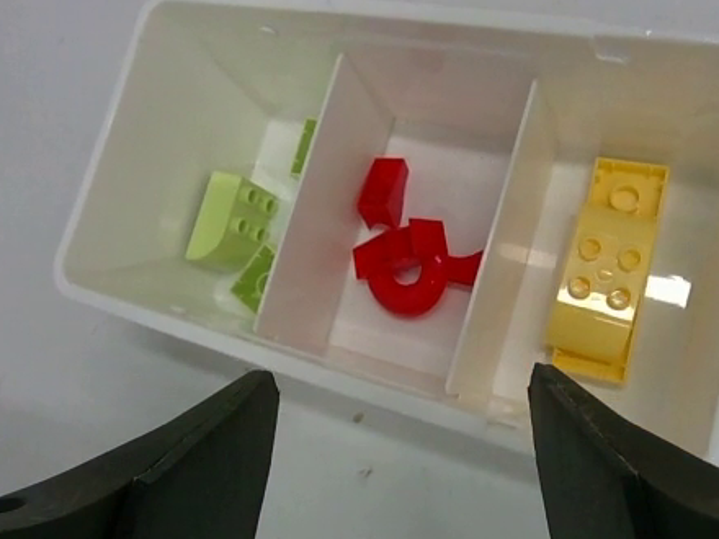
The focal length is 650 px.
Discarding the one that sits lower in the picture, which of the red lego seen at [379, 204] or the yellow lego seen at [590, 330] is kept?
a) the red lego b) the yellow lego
a

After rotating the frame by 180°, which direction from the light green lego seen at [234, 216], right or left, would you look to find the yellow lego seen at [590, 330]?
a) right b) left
b

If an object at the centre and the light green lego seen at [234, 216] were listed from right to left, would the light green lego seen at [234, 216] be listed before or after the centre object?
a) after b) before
a

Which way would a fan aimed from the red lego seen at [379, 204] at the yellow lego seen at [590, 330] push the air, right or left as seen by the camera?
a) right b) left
a

